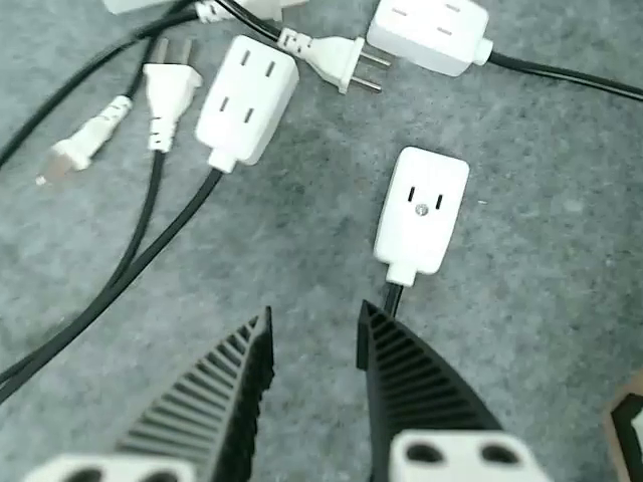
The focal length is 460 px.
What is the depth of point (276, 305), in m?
0.20
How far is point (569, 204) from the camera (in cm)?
20.2
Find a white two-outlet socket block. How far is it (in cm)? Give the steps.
Position in the image: (425, 195)
Edge pixels: (400, 283), (437, 154)
Size in the image = sqrt((437 - 400)^2 + (283 - 154)^2) = 134 px
Real size: about 5.6 cm
Distance = focal length * real size / size in the image = 460 * 5.6 / 134 = 19.2 cm
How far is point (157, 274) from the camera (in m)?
0.20
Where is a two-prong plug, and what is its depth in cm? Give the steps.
Position in the image: (173, 82)
Edge pixels: (147, 96), (192, 93)
Size in the image = sqrt((192 - 147)^2 + (96 - 93)^2) = 45 px
Real size: about 1.9 cm
Distance = focal length * real size / size in the image = 460 * 1.9 / 45 = 19.4 cm
